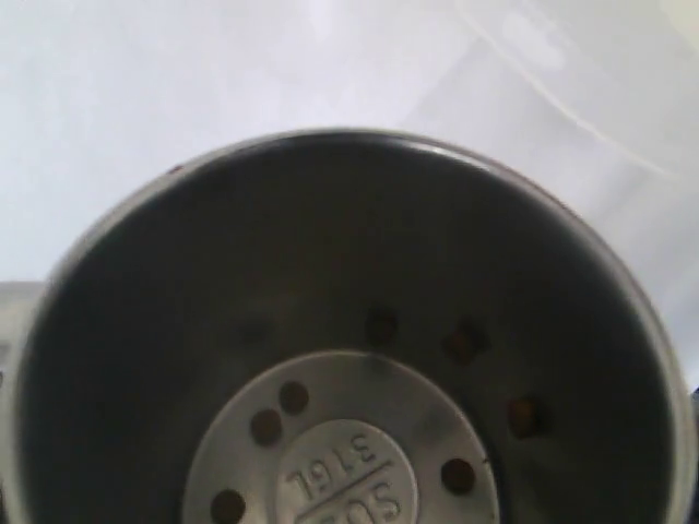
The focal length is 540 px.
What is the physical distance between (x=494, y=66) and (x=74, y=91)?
0.288m

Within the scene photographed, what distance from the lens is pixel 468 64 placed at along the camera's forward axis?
393mm

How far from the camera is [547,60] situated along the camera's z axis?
40.5 cm

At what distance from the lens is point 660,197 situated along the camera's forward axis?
1.545ft

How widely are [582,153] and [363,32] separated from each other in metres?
0.206

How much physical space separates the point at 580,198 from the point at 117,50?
368 millimetres

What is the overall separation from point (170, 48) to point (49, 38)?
0.071m

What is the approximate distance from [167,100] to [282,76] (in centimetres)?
7.8

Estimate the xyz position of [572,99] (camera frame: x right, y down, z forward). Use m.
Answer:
(0.174, -0.107, 0.420)

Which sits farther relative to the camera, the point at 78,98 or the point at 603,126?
the point at 603,126

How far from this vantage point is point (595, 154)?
1.450 feet

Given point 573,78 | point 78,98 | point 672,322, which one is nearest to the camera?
point 78,98

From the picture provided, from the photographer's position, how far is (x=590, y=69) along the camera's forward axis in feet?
1.360

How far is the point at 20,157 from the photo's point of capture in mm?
355

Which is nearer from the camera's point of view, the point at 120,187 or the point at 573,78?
the point at 120,187

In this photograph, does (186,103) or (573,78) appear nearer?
(186,103)

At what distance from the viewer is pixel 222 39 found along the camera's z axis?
35.4 centimetres

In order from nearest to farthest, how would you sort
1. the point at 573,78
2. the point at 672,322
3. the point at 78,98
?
1. the point at 78,98
2. the point at 573,78
3. the point at 672,322

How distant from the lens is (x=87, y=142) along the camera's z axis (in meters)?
0.360

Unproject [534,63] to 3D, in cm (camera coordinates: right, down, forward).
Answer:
(13.9, -12.9, 40.3)

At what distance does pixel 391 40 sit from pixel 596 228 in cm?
24.3

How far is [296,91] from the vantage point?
375mm

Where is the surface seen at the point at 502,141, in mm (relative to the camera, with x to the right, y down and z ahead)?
(121, -75, 420)
